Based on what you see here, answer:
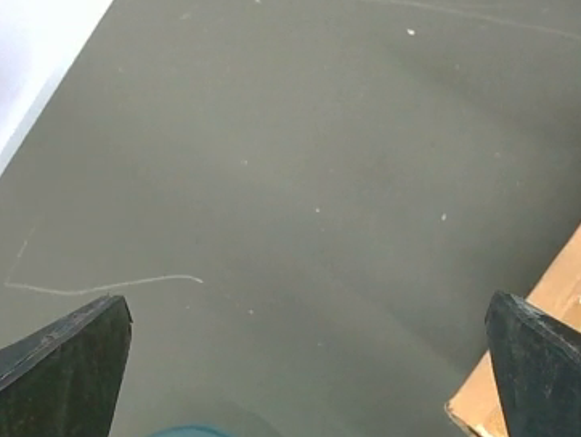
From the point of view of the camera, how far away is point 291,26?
0.577 meters

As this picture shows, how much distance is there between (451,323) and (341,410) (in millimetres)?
114

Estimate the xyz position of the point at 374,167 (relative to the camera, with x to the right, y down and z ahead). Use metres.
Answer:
(0.071, -0.042, 0.525)

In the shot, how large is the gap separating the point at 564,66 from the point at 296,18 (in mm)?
237

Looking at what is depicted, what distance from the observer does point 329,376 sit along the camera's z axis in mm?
512

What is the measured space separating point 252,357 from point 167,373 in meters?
0.088

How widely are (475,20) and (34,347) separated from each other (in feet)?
1.584

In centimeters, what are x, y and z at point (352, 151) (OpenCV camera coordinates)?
(5.3, -5.6, 53.5)

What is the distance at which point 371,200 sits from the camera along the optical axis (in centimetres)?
52.2

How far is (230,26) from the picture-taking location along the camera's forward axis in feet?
1.980

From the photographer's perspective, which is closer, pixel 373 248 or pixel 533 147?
pixel 533 147

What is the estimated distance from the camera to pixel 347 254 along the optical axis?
522 millimetres

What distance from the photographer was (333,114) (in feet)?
1.795

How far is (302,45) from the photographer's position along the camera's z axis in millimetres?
569

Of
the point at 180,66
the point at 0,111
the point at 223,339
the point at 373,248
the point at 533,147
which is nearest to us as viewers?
the point at 533,147

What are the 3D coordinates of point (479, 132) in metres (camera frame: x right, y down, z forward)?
(0.150, -0.068, 0.495)

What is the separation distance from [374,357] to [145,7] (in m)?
0.420

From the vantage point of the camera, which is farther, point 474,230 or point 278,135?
point 278,135

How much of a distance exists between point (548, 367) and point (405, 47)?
17.97 inches

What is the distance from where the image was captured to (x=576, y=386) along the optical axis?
0.099 meters

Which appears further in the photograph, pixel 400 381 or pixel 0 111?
pixel 0 111

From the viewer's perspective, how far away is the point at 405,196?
1.676ft

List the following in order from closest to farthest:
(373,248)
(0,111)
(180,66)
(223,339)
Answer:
(373,248), (223,339), (180,66), (0,111)
